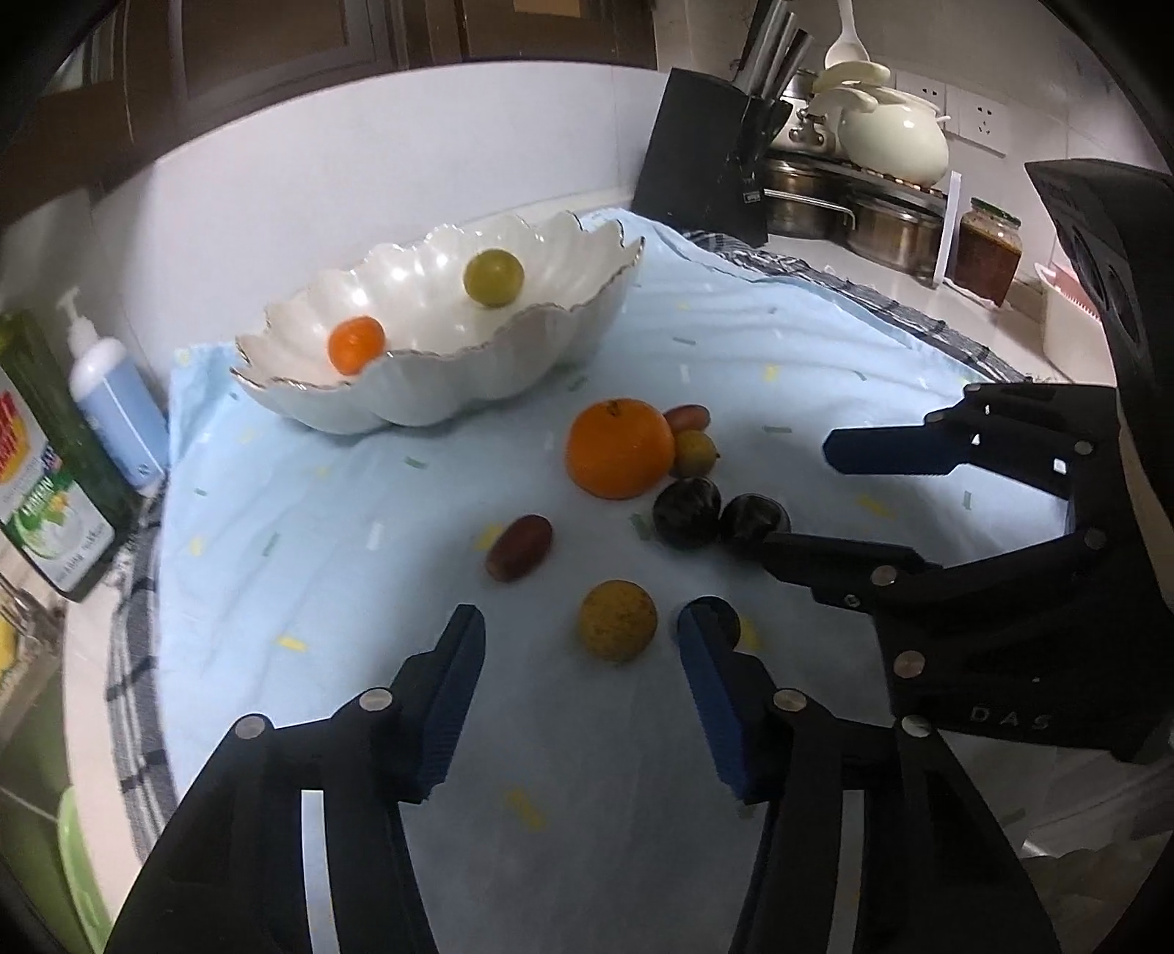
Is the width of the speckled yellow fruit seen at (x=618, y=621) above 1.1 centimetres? Yes
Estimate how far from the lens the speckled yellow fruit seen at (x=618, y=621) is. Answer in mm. Roughly 139 millimetres from the viewpoint.
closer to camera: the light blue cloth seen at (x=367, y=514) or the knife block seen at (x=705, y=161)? The nearer one is the light blue cloth.
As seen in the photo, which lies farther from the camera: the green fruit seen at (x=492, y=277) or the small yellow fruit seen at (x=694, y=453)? The more distant is the green fruit.
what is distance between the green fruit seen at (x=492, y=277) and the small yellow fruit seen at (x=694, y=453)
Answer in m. Estimated: 0.227 metres.
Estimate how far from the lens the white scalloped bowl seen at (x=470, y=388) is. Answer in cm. 20.4 centimetres from the camera.
